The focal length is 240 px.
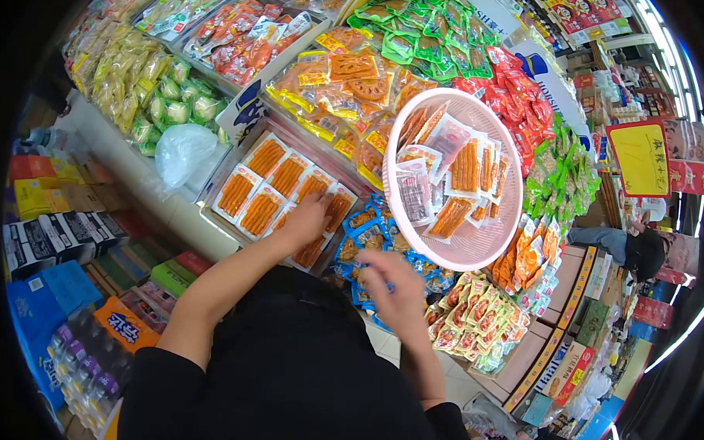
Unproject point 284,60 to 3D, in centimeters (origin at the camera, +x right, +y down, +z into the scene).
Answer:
(-13.1, -29.8, 35.8)

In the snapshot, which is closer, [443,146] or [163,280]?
[443,146]

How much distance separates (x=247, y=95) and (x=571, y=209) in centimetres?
89.3

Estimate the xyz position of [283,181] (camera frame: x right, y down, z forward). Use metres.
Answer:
(-0.154, -0.087, 0.516)

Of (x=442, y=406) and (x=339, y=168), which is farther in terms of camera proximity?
(x=339, y=168)

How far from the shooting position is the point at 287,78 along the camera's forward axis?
0.367 metres

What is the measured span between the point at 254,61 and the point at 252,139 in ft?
0.577

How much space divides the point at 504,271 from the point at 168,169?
2.741 feet

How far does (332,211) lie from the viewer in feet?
1.750

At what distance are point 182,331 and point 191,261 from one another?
1086mm

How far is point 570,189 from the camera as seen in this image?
0.458 meters

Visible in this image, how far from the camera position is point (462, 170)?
0.373m

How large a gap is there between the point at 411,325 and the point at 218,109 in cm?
52.2

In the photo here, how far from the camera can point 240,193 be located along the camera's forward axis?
0.478m

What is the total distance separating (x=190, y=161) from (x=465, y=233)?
0.598m

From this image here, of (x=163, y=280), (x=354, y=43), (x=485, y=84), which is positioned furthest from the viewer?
(x=163, y=280)

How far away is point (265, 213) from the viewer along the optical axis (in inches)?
19.54

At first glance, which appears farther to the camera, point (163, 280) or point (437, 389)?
point (163, 280)

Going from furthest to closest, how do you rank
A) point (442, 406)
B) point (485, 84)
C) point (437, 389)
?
point (485, 84) → point (437, 389) → point (442, 406)

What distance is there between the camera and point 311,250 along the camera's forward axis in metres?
0.547

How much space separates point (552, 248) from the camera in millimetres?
509

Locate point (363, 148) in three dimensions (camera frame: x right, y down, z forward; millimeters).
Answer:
(19, -126, 406)

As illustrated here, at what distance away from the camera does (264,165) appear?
0.497 m
